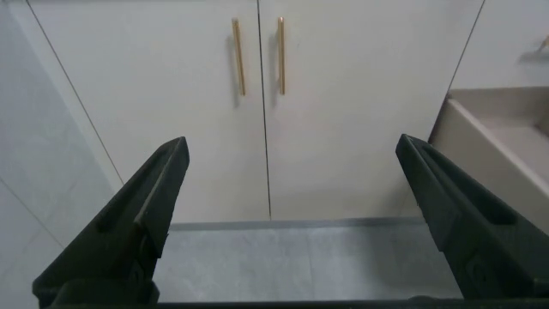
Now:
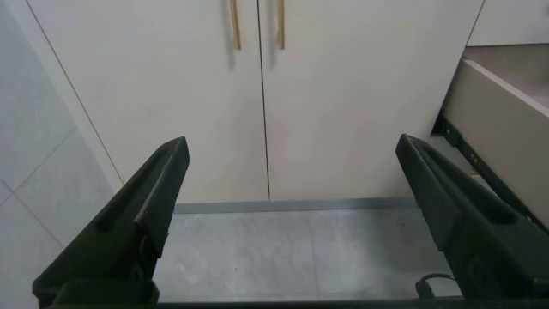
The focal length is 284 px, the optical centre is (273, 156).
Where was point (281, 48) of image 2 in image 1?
[282, 93]
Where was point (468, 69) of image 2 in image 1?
[451, 109]
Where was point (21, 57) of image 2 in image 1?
[49, 104]
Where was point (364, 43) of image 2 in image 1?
[357, 87]
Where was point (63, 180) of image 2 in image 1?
[83, 209]
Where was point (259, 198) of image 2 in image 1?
[260, 217]
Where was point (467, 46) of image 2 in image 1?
[451, 87]
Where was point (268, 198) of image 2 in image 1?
[268, 217]
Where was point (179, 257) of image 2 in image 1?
[186, 273]
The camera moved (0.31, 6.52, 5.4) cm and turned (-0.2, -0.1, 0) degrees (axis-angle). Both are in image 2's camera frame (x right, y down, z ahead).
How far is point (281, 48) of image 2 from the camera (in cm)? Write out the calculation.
Match in image 1: (282, 93)
Lens distortion: small
Without the rotation = (282, 93) rotated by (0.2, 0.1, 0) degrees = (283, 92)
Disparity in y = 92 - 48 = 44 px
Pixels from centre = 92 - 156 = -64 px
Depth = (focal length * move down - pixels from centre * move ahead) / disparity = (284 * 6.52 - (-64) * 5.4) / 44 = (1851.68 - (-345.6)) / 44 = 2197.28 / 44 = 49.9 cm
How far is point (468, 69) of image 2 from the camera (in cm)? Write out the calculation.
Match in image 1: (451, 109)
Lens distortion: small
Without the rotation = (451, 109) rotated by (0.2, 0.1, 0) degrees = (452, 108)
Disparity in y = 108 - 69 = 39 px
Pixels from centre = 108 - 156 = -48 px
Depth = (focal length * move down - pixels from centre * move ahead) / disparity = (284 * 6.52 - (-48) * 5.4) / 39 = (1851.68 - (-259.2)) / 39 = 2110.88 / 39 = 54.1 cm
